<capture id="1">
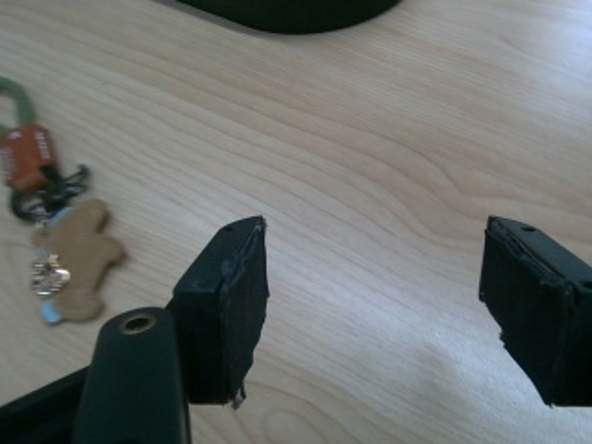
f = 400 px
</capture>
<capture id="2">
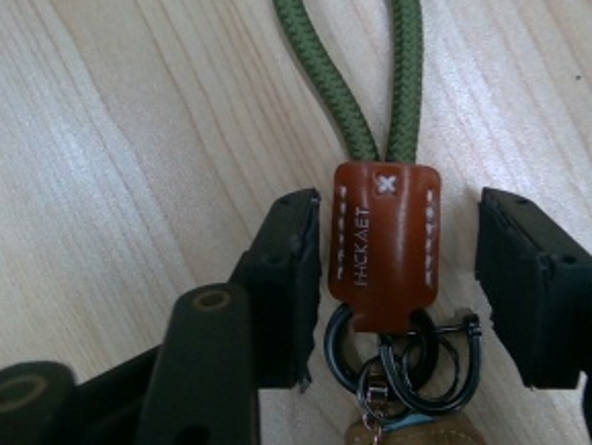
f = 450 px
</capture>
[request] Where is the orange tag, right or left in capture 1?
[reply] left
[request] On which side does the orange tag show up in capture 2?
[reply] right
